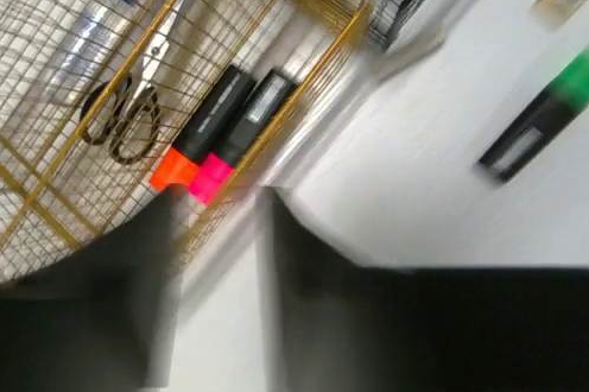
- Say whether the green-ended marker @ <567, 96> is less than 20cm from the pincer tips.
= no
